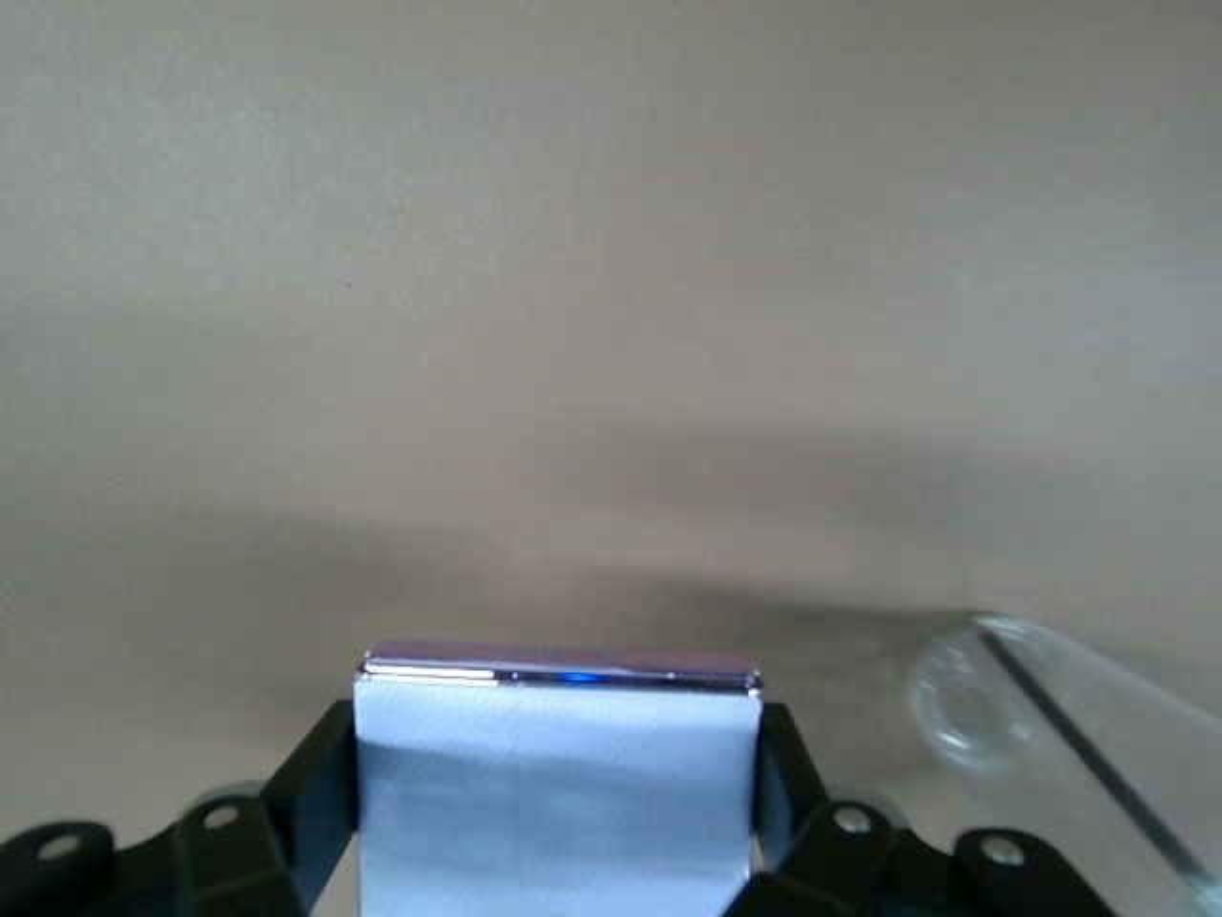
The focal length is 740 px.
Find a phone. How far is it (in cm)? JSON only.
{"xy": [541, 782], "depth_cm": 13.7}
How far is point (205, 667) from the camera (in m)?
0.274
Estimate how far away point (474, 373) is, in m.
0.256
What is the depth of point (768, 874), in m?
0.092
